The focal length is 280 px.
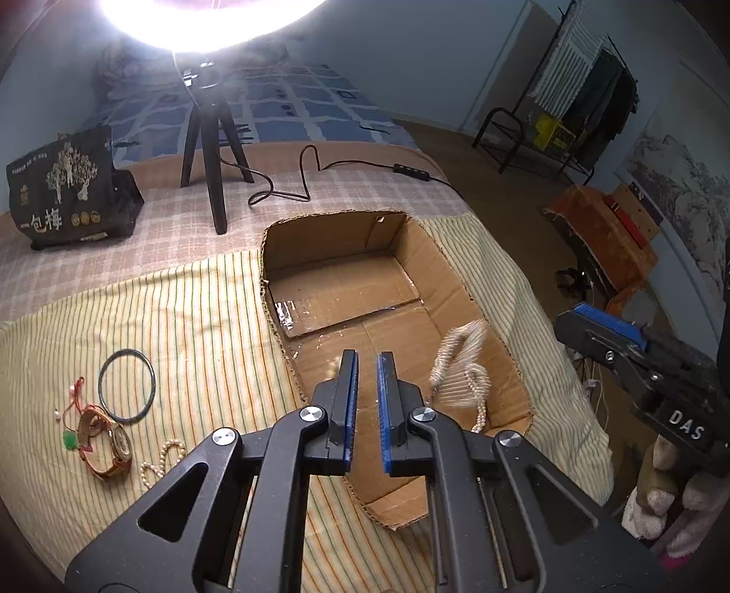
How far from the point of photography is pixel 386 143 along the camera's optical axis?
22.35 inches

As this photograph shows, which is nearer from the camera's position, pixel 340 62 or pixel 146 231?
pixel 146 231

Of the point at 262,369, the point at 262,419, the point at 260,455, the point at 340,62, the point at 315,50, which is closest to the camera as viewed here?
the point at 260,455

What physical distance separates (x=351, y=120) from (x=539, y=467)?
2.502 ft

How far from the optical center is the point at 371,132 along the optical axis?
618mm

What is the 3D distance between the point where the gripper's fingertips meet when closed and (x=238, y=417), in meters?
0.14

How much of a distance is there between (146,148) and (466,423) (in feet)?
2.24

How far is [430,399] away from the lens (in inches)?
9.66

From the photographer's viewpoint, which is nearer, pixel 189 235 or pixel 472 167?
pixel 189 235

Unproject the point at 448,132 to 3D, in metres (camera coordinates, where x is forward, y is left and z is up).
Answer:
(1.766, -0.601, 1.127)

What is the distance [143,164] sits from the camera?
1.113ft

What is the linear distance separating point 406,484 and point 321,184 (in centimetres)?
39.9

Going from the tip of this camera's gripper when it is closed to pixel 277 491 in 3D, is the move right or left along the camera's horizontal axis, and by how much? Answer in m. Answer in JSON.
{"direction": "left", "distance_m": 0.019}

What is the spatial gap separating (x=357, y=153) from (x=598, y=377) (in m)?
1.13

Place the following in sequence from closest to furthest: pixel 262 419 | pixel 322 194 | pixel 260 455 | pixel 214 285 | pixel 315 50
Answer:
1. pixel 260 455
2. pixel 262 419
3. pixel 214 285
4. pixel 322 194
5. pixel 315 50

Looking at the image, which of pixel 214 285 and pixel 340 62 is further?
pixel 340 62

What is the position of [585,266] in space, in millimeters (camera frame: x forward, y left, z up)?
(1233, -1244, 121)

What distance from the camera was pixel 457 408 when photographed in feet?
0.79

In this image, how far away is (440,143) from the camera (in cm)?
156.9

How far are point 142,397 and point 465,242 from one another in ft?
1.47

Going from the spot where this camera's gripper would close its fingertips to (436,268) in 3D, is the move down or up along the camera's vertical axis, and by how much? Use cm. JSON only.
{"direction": "up", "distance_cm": 5.4}

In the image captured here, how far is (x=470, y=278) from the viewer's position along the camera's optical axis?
14.21 inches

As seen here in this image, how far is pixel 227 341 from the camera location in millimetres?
233

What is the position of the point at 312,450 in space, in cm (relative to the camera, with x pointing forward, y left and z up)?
(6.8, 1.5, -4.5)

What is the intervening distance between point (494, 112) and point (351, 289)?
1872 mm

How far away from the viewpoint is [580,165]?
1824 mm

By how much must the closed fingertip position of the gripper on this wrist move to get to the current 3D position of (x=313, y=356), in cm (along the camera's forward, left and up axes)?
(11.5, 4.7, -2.7)
